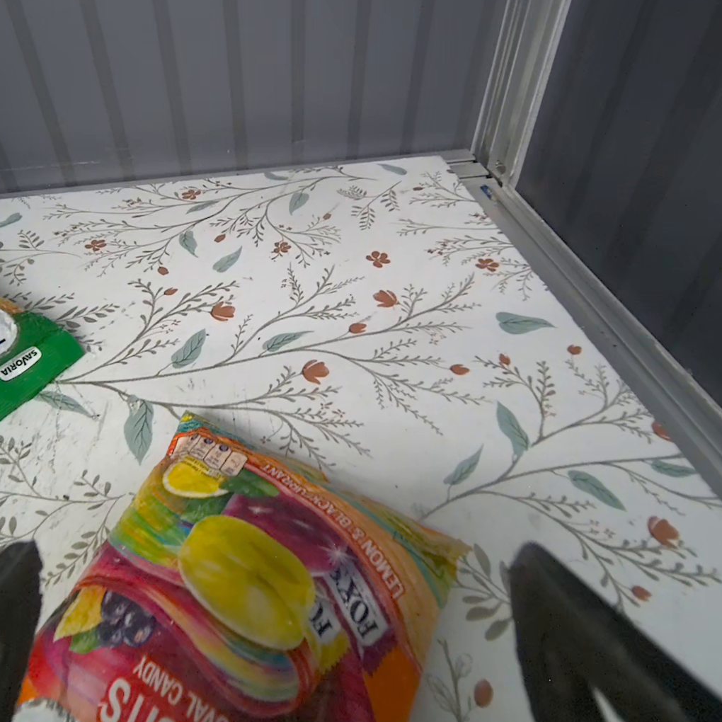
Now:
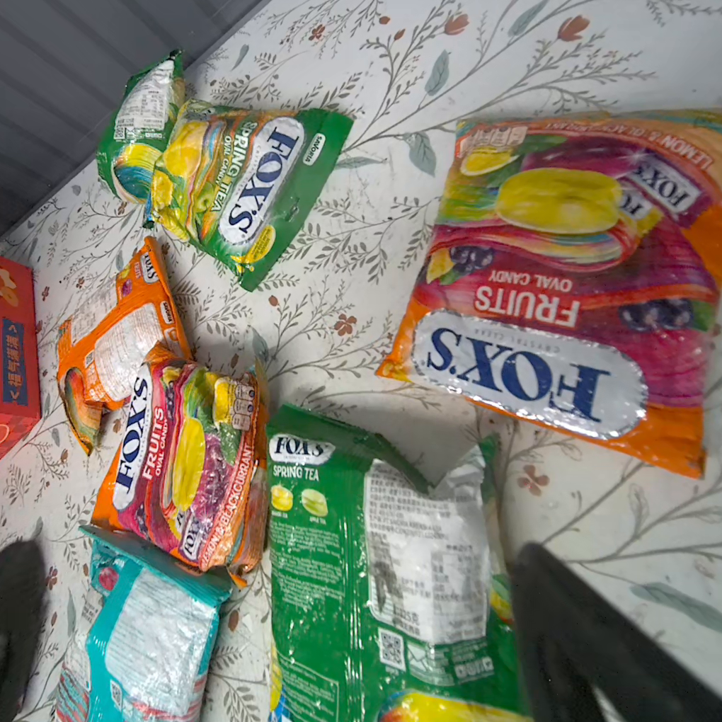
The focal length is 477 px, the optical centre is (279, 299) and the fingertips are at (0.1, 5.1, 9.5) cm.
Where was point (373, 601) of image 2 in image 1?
out of view
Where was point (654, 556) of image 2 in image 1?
out of view
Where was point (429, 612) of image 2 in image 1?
out of view
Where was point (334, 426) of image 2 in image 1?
out of view
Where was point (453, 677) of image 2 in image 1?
out of view
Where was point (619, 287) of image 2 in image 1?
out of view
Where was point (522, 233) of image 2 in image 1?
[195, 611]
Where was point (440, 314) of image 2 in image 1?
[45, 711]
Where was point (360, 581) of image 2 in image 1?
out of view
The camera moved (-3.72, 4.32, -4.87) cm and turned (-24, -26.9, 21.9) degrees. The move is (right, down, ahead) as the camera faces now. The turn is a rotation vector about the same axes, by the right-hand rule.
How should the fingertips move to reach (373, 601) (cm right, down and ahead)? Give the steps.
Same point in image 1: out of view, so can't triangulate
Depth ≈ 20.6 cm
Right of the camera ≈ 4.1 cm
Down from the camera ≈ 12.2 cm
Offset = (right, down, depth) - fingertips = (4.1, 12.2, 20.6) - (0.1, 5.1, 9.5) = (4.0, 7.1, 11.1) cm
Between the fingers? no
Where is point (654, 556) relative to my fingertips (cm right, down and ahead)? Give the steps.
Same point in image 1: out of view, so can't triangulate
Depth ≈ 18.6 cm
Right of the camera ≈ 14.7 cm
Down from the camera ≈ 9.4 cm
Offset = (right, down, depth) - fingertips = (14.7, 9.4, 18.6) - (0.1, 5.1, 9.5) = (14.6, 4.3, 9.1) cm
Between the fingers? no
